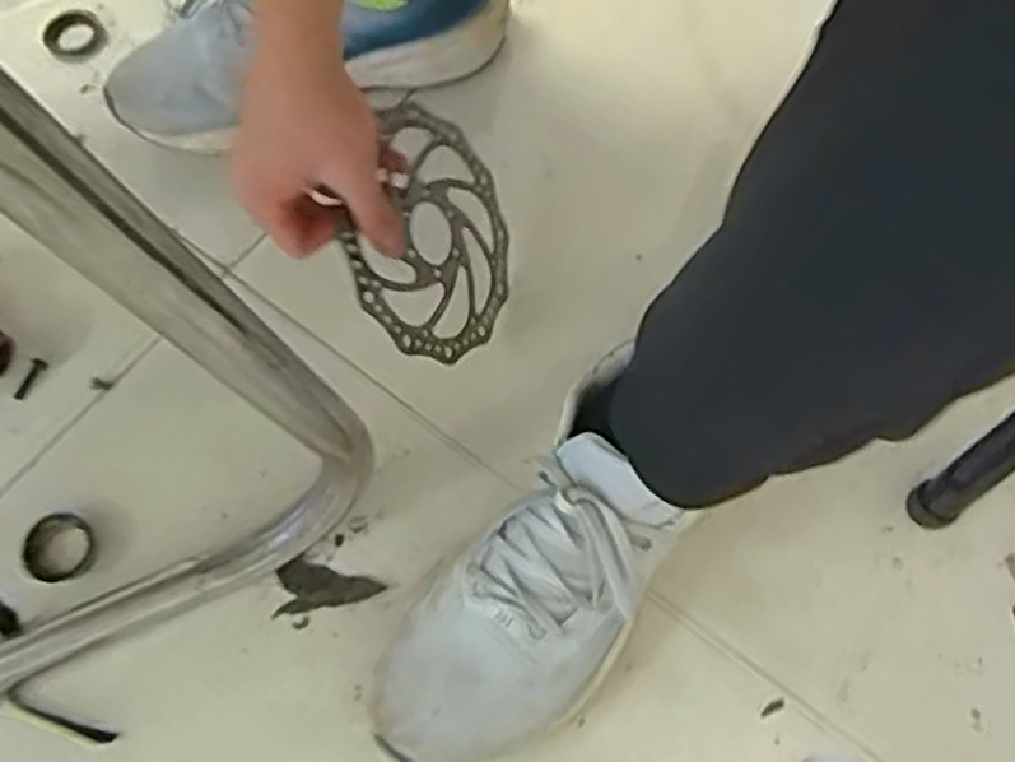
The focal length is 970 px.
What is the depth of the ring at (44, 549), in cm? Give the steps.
Endpoints: (22, 547), (96, 547)
Physical span ≈ 4.4 cm
Apparent span = 96 - 22 = 74 px
Distance from the camera = focal length * physical span / apparent span = 970 * 4.4 / 74 = 57.7 cm
